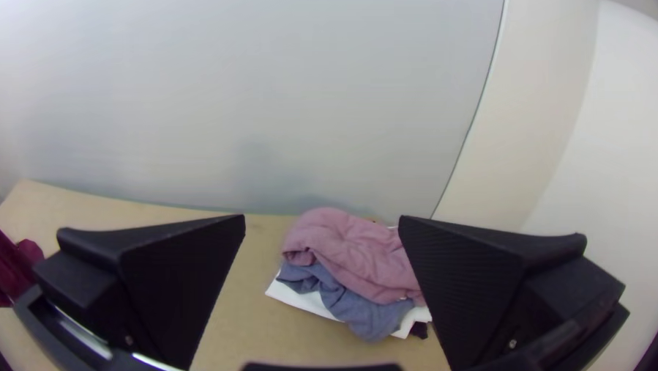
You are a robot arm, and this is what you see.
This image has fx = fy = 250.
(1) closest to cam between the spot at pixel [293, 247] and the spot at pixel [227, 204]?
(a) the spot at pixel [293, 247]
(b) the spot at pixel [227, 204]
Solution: a
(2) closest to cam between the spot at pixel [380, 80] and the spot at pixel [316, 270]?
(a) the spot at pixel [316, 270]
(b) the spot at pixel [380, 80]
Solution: a
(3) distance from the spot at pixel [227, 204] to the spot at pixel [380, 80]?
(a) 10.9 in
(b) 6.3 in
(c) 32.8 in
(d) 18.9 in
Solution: d
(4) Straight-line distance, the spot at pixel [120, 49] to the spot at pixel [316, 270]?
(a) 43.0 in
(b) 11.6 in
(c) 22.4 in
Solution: c
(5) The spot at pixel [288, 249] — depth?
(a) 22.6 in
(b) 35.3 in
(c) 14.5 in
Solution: c
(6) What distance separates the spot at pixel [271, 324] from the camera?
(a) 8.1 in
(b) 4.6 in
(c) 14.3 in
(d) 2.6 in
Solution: c
